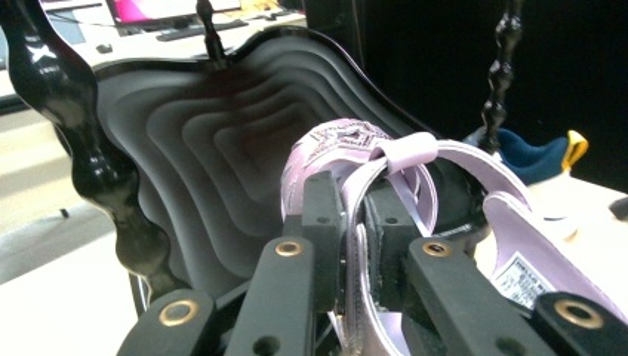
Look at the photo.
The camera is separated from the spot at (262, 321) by 5 centimetres.
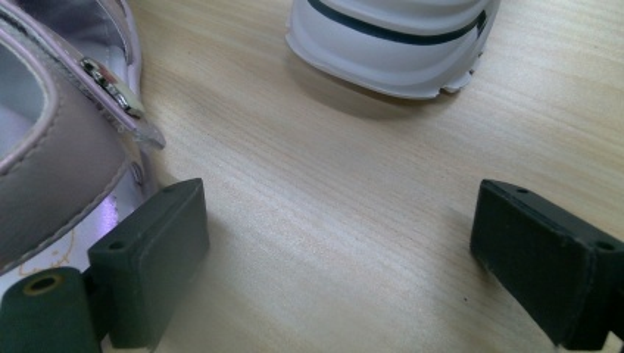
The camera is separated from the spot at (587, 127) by 12 centimetres.
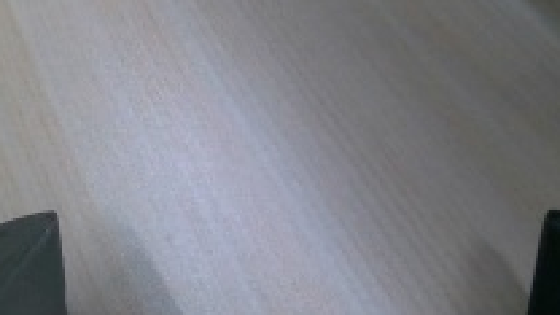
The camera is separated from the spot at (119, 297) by 10 centimetres.
